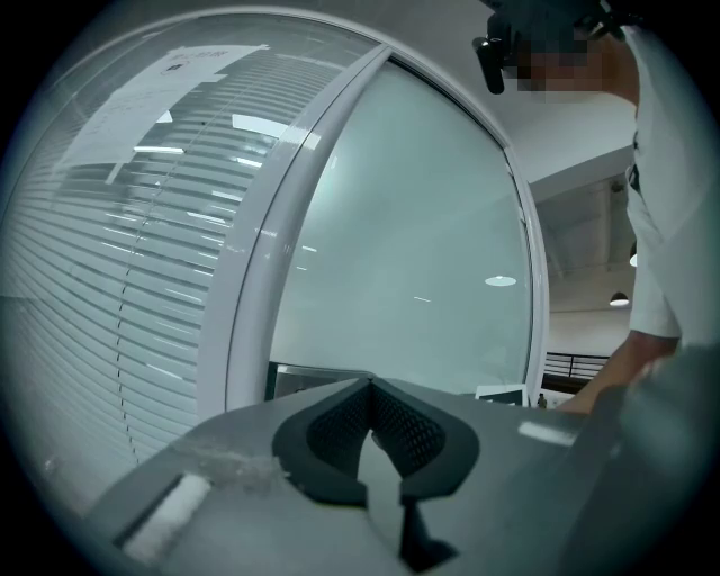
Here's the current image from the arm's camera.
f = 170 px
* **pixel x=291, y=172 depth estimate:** 17.0 centimetres.
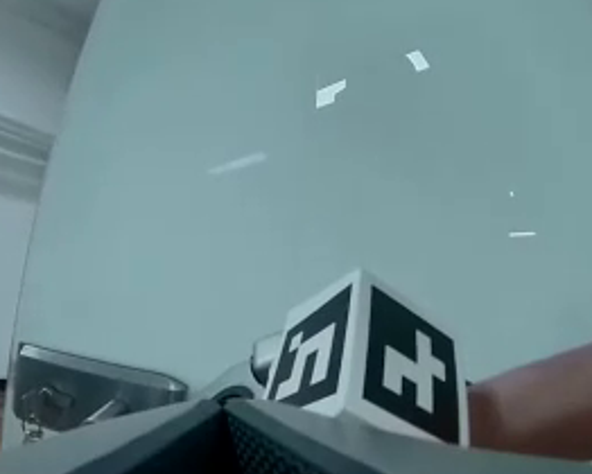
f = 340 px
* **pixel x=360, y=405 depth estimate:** 10.1 centimetres.
